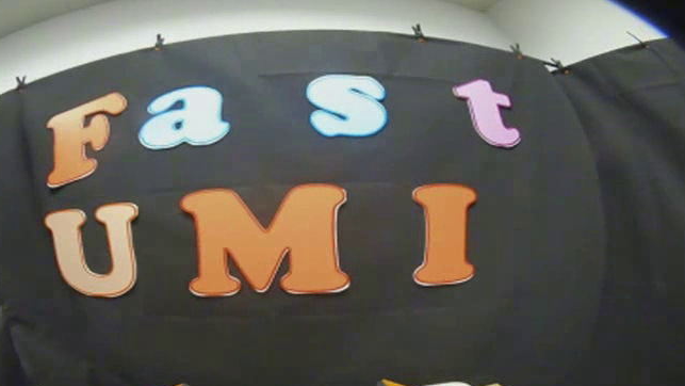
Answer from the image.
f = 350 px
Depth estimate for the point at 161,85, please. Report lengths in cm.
83.8cm

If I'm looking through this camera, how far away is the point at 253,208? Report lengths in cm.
79.2cm

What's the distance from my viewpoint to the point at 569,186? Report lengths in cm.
89.4cm

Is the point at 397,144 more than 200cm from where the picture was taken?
no

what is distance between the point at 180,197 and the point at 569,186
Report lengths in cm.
108.0cm

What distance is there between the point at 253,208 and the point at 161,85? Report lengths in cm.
48.9cm

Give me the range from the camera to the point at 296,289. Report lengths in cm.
76.5cm

